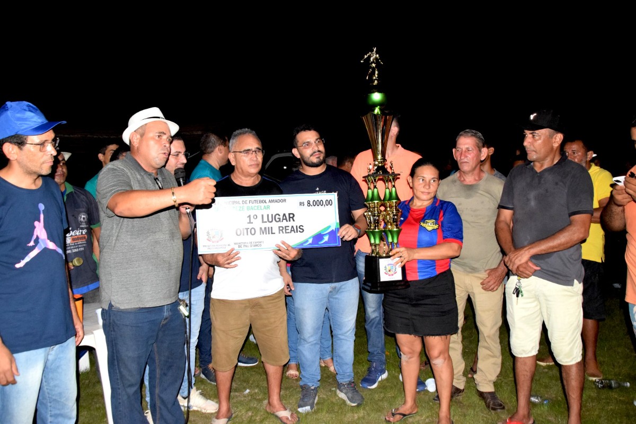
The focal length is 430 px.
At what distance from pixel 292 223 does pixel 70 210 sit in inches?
98.4

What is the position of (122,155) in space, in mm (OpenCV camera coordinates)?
(-2447, -712, 5324)

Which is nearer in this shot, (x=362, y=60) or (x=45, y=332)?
(x=45, y=332)

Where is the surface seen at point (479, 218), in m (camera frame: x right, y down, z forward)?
(1.63, 0.07, 4.29)

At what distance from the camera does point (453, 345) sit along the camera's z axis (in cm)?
443

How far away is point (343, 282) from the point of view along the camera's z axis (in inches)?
169

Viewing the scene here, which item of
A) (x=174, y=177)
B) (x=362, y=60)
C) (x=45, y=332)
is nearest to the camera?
(x=45, y=332)

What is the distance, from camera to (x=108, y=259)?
2965 mm

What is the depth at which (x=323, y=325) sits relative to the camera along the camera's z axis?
5.13 meters

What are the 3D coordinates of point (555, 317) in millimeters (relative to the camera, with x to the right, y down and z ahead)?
(2061, 917, 3695)

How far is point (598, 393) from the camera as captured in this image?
4527 mm

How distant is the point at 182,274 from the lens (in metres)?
4.48

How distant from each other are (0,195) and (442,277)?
10.9 ft

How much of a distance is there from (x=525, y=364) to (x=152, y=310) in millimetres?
3227

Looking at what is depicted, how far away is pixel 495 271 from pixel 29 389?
3.90m

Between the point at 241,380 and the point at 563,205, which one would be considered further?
the point at 241,380

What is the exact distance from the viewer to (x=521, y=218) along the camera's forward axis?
12.6ft

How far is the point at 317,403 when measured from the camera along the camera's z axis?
4426mm

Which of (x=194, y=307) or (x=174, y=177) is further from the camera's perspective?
(x=194, y=307)

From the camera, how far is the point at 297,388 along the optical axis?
4844 millimetres

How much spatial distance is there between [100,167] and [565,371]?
382 inches

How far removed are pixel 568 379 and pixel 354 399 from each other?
1955 millimetres

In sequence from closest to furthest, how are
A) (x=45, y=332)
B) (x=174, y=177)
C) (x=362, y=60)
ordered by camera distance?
(x=45, y=332) < (x=174, y=177) < (x=362, y=60)
